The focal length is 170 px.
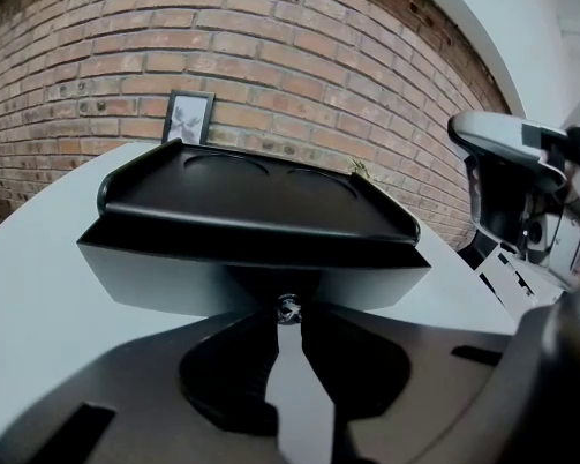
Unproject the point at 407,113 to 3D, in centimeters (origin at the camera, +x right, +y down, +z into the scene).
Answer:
(38.9, -37.5, 42.7)

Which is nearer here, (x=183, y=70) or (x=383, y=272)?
(x=383, y=272)

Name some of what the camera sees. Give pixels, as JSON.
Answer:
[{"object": "small metal knob", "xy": [287, 306]}]

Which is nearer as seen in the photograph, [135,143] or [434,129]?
[135,143]

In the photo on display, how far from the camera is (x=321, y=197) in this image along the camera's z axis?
15.3 cm

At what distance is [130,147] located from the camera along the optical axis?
31.0 cm

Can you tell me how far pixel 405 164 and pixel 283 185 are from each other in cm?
62.1

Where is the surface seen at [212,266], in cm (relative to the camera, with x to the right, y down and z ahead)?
(-4.5, 2.1, 9.6)

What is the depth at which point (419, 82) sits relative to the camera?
0.362 metres

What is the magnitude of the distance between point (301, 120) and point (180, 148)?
1.165 feet

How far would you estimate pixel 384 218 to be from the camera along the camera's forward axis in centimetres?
15.3

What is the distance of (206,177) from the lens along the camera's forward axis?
134mm

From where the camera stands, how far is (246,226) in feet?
0.364

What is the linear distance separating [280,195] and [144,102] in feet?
1.600

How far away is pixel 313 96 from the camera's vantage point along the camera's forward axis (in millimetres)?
370

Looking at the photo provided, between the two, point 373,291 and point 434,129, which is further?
point 434,129

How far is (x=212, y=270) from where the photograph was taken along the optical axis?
9.8cm

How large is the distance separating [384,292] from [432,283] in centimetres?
15.3
